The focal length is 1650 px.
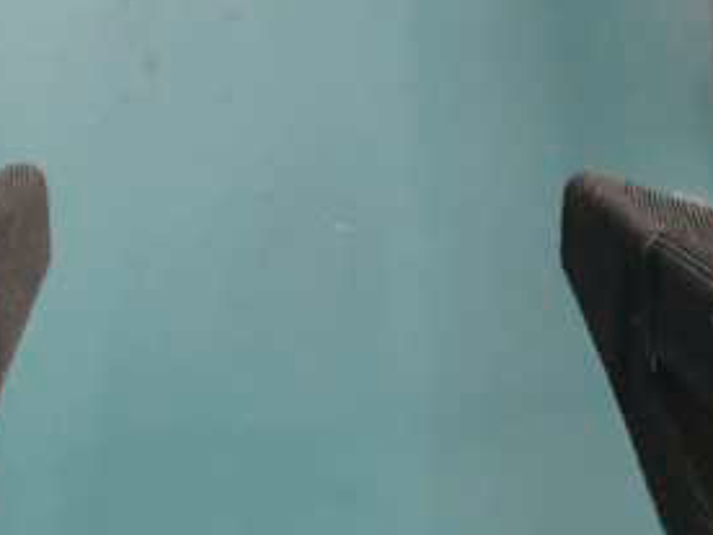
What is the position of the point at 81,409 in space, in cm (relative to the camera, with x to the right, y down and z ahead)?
(-4.3, 2.2, 25.6)

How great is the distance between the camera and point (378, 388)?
0.261 metres

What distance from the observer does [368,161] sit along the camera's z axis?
277 mm

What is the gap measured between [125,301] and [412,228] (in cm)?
4.9

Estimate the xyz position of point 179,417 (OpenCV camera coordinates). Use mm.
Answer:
(-27, 23, 257)

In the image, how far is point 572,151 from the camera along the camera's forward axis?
0.281 meters

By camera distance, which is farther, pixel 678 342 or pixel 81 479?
pixel 81 479

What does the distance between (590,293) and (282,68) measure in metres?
0.133

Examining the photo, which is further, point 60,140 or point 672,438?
point 60,140

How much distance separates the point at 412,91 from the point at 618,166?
0.122ft

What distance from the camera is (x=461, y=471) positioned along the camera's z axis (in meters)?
0.257

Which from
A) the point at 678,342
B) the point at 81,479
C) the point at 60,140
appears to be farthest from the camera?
the point at 60,140

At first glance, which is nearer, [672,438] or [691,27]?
[672,438]

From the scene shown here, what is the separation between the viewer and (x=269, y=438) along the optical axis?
10.09 inches

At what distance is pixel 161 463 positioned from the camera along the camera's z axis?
253 mm

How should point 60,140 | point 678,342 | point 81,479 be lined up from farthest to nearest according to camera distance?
1. point 60,140
2. point 81,479
3. point 678,342

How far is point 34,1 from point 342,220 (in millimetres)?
68

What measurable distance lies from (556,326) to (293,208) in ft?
0.154

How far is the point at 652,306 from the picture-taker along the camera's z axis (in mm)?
142

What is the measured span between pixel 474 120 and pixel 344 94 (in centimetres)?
2.3

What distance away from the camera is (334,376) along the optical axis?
0.261 metres

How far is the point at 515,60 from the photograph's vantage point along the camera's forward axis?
28.7 cm

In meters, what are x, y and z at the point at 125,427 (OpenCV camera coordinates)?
(-0.036, 0.025, 0.255)
